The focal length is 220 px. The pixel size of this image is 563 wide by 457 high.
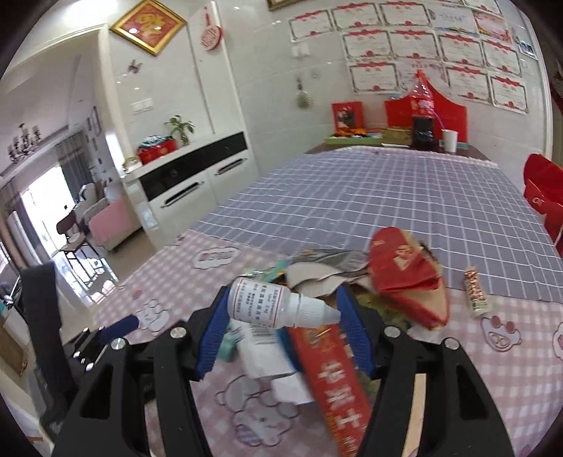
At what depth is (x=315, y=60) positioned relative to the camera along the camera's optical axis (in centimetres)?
95.6

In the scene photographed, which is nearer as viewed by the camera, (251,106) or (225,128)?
(251,106)

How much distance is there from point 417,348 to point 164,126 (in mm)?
1703

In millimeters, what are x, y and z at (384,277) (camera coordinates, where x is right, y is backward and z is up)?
(86, -167, -36)

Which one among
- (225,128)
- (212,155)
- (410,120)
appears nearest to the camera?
(410,120)

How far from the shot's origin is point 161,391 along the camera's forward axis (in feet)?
0.140

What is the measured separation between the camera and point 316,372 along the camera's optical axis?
126 mm

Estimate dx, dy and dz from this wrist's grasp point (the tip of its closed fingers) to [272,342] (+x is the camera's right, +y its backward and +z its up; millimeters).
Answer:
(-9, -23, -46)

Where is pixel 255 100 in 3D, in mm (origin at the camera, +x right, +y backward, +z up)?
(-193, -1318, 962)

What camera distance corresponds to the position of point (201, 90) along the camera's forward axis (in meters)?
1.415

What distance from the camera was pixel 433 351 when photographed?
2.44 inches

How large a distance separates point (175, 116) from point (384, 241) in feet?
5.044

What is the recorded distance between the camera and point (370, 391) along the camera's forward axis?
0.113 meters

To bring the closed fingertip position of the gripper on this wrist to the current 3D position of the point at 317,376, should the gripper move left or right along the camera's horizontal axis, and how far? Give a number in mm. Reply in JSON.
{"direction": "right", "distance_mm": 23}

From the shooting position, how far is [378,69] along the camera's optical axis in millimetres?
823

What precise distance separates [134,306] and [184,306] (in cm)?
11.6

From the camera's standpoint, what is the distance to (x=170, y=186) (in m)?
1.093

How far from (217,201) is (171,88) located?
996mm

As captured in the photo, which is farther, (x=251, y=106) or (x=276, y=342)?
(x=251, y=106)

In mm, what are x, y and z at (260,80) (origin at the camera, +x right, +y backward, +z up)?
(-155, -1202, 1068)

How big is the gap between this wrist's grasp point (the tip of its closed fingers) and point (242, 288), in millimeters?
31

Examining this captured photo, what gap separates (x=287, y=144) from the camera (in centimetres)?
141.0

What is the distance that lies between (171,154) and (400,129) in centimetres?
118.0

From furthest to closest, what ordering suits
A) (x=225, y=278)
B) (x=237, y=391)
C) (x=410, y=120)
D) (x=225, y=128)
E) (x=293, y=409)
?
(x=225, y=128)
(x=410, y=120)
(x=225, y=278)
(x=237, y=391)
(x=293, y=409)

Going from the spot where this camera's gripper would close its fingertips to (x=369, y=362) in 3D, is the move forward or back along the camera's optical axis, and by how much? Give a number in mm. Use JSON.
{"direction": "back", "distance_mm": 66}

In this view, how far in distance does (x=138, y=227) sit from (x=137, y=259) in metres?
0.725

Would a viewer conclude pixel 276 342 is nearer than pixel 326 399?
No
